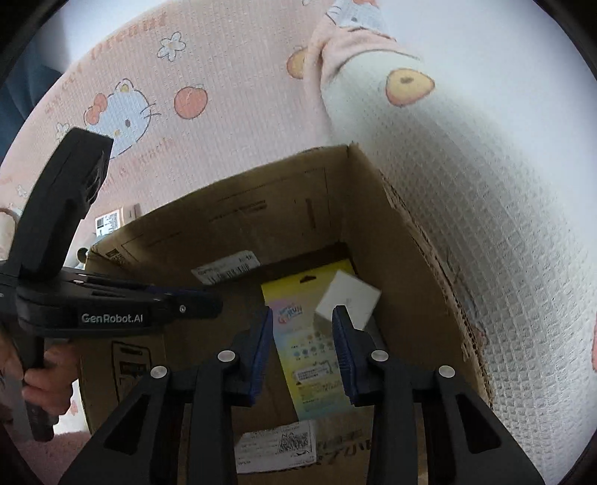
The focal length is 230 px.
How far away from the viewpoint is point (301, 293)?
0.911 feet

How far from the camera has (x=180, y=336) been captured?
26.3cm

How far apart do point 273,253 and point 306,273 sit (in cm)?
4.9

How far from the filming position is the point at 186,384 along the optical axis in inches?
2.41

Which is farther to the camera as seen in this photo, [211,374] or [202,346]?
[202,346]

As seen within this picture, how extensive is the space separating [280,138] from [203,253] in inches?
10.17

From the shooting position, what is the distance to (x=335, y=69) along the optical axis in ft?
0.73

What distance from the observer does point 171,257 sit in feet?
0.71

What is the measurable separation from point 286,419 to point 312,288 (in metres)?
0.17

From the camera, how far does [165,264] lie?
8.77 inches

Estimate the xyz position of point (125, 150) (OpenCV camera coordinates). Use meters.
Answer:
(-0.327, -0.189, 0.311)

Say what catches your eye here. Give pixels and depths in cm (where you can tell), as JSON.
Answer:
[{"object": "small white carton", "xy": [349, 299], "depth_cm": 20.8}, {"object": "open cardboard box", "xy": [407, 239]}]

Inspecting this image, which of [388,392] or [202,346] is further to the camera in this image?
[202,346]

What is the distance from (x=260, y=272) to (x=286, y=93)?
0.30 metres

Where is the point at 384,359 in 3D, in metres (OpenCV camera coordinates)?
(0.031, 0.039, 0.072)

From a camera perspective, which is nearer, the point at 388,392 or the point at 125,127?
the point at 388,392

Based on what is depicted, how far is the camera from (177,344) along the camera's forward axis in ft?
0.84

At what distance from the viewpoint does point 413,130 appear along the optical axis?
16.2 cm
